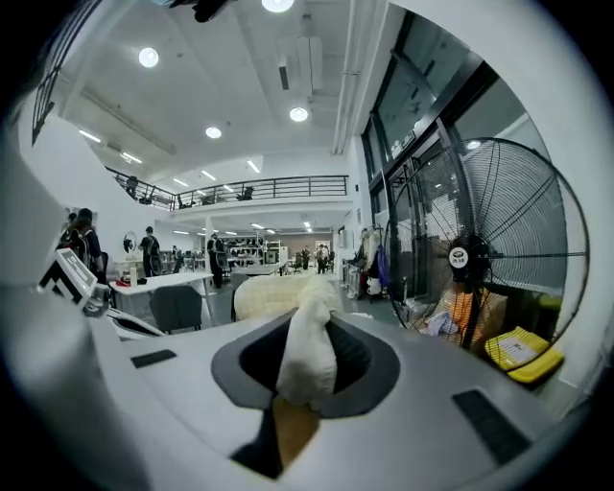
Camera distance of the spot at <254, 174>?
(A) 13 feet
(B) 19 feet
(C) 9 feet
B

What depth would a depth sensor at the camera report for the spot at <310, 129>?
(A) 3 feet
(B) 16 feet
(C) 33 feet
(D) 7 feet
B

Compute the depth of the spot at <366, 156> in camera coordinates.
(A) 25 feet
(B) 13 feet
B

distance from the spot at <254, 174> to the spot at <381, 271>?
(A) 19 feet
(B) 10 feet
A

Which of the spot at <381, 271> and the spot at <353, 277> is at the greater distance from the camera?
(A) the spot at <353, 277>
(B) the spot at <381, 271>
A

